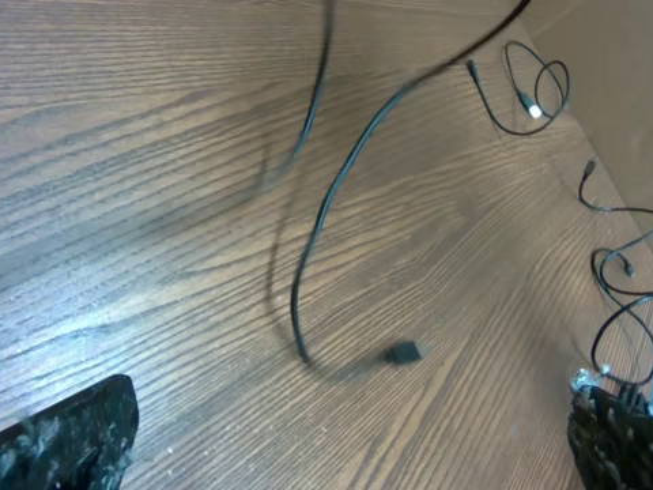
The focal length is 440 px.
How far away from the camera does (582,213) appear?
678 mm

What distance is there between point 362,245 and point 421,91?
0.247 metres

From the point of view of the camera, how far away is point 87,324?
238 mm

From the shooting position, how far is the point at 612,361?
56.1 cm

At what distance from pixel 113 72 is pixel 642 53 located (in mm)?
841

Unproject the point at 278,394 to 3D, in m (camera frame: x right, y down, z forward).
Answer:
(-0.030, 0.094, 0.283)

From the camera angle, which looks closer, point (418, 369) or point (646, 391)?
point (418, 369)

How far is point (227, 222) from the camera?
0.306 meters

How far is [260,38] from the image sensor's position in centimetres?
39.1

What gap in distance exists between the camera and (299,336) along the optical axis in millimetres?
306

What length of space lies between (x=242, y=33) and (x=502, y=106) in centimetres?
42.4

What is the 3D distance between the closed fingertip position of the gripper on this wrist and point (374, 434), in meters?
0.241

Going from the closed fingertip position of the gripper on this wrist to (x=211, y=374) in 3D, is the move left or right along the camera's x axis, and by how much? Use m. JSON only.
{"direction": "left", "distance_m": 0.073}

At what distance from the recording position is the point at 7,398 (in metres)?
0.210

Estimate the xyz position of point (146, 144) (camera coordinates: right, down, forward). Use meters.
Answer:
(-0.115, -0.065, 0.294)

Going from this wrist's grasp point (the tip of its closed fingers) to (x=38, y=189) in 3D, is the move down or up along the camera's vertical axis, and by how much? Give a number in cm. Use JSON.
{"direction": "up", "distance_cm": 6.4}

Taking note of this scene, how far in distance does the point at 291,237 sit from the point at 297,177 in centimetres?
5.5

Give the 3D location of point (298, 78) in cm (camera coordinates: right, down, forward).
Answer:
(-2.4, -15.0, 40.1)

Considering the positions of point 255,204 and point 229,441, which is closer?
point 229,441

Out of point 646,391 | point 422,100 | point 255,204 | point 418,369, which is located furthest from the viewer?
point 646,391

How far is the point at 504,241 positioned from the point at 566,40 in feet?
1.773

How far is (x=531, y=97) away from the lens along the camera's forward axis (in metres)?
0.722

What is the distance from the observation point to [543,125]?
0.711 m

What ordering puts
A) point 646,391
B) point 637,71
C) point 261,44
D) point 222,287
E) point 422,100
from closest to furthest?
point 222,287 → point 261,44 → point 422,100 → point 646,391 → point 637,71

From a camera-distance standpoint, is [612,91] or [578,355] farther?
[612,91]

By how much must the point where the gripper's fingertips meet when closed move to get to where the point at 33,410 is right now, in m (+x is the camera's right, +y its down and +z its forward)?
(-0.141, 0.043, 0.118)

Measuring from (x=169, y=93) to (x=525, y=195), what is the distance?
18.26 inches
